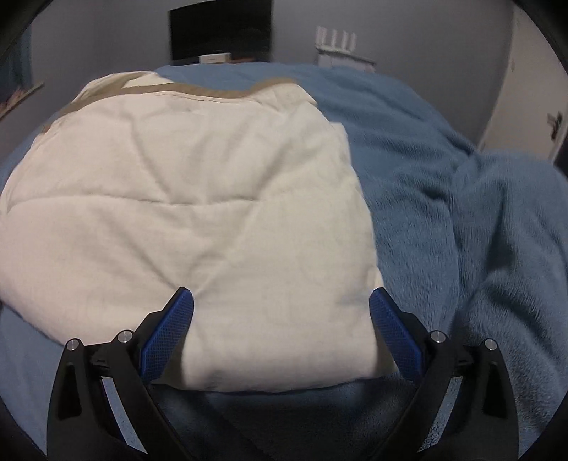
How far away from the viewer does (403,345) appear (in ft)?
0.22

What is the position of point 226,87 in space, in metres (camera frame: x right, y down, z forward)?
(-0.121, -0.304, 0.377)

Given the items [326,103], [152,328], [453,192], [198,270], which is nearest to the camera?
[152,328]

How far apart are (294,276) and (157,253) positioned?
0.08m

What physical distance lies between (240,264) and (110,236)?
0.09 m

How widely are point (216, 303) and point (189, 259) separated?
0.03 meters

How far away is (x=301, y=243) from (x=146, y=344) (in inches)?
3.68

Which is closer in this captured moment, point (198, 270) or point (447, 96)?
point (198, 270)

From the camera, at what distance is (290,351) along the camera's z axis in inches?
3.57

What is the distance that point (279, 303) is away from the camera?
105 millimetres

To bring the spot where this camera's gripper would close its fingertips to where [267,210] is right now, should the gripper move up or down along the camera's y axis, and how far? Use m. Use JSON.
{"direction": "up", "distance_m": 0.050}

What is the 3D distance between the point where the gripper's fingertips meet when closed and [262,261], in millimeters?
27

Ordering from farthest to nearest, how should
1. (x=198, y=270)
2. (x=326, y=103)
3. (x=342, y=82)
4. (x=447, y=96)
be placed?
(x=447, y=96) → (x=342, y=82) → (x=326, y=103) → (x=198, y=270)

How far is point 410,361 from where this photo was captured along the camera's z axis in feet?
0.20

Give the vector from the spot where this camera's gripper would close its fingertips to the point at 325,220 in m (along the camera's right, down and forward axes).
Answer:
(0.024, -0.044, 0.003)

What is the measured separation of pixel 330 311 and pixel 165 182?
0.13 metres

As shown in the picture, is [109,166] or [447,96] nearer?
[109,166]

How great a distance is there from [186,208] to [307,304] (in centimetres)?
9.4

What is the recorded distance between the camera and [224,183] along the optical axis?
14.3cm

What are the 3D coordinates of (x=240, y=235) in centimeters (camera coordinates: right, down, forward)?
(-2.5, 0.2, 12.8)

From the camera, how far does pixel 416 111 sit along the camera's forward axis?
0.32 meters

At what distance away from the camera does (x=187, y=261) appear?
117 millimetres

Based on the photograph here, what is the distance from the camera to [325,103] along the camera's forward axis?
0.31m

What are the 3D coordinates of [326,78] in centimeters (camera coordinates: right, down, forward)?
(10.6, -39.1, 45.2)

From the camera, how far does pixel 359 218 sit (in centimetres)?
13.5

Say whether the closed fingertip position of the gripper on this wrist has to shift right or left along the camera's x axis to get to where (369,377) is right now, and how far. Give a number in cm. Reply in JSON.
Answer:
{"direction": "right", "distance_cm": 4.3}
